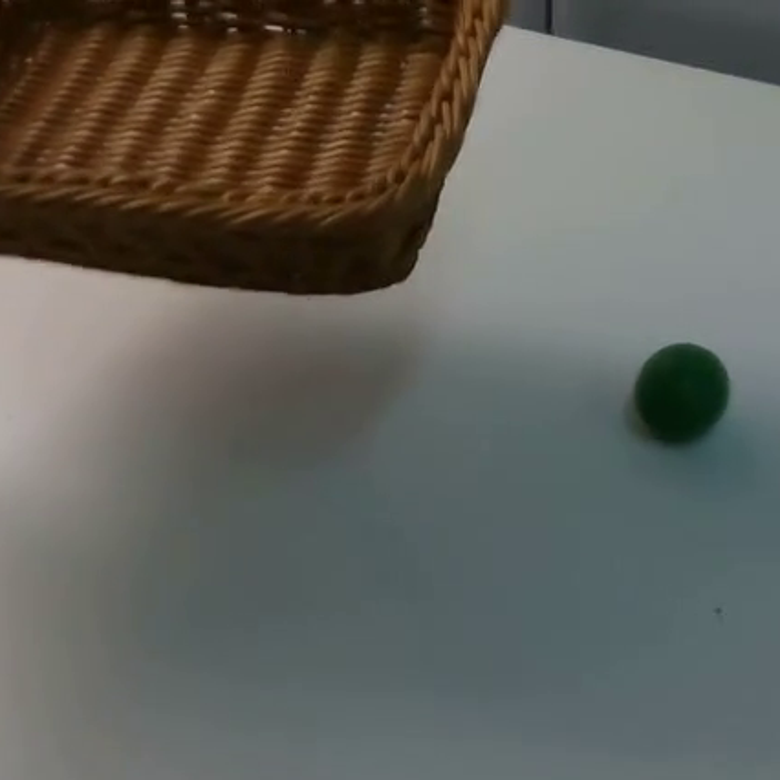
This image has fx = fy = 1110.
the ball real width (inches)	1.7
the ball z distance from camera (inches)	19.3
